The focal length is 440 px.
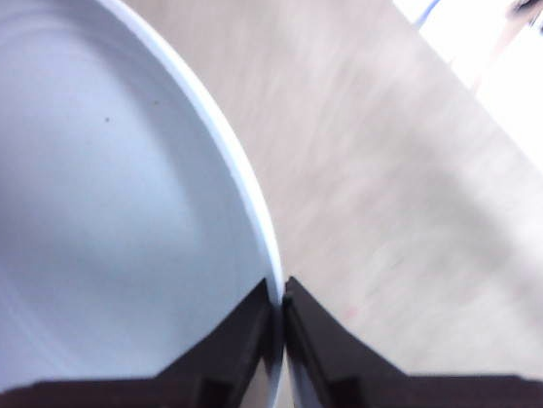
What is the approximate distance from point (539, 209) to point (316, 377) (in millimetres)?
662

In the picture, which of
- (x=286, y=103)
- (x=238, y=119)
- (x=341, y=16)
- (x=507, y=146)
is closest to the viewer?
(x=238, y=119)

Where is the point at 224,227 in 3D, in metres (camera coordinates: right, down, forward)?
(-0.015, 0.008, 0.144)

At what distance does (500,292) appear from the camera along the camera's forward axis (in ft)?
1.730

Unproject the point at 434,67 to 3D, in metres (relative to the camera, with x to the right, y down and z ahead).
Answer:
(0.245, -0.205, 0.662)

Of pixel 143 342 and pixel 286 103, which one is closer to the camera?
pixel 143 342

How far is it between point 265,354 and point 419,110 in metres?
0.567

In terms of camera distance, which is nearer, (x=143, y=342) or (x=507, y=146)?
(x=143, y=342)

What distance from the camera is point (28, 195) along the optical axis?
171 millimetres

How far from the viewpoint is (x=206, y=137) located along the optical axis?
0.135 metres

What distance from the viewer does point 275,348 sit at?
0.118 metres

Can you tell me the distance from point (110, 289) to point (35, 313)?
4.2 cm

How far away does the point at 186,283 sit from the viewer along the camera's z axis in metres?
0.158

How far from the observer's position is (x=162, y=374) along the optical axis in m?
0.079

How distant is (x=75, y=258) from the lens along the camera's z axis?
174mm

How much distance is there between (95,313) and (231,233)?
0.075 meters

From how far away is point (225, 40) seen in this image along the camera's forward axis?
0.511 meters

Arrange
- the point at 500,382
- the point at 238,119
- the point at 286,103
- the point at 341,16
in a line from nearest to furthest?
the point at 500,382
the point at 238,119
the point at 286,103
the point at 341,16

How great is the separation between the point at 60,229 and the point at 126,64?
7.2cm

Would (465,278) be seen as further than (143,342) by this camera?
Yes

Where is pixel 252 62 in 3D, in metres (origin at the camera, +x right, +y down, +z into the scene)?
(-0.022, -0.165, 0.515)

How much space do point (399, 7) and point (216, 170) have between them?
0.661 meters

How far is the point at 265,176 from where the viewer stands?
46.0 cm
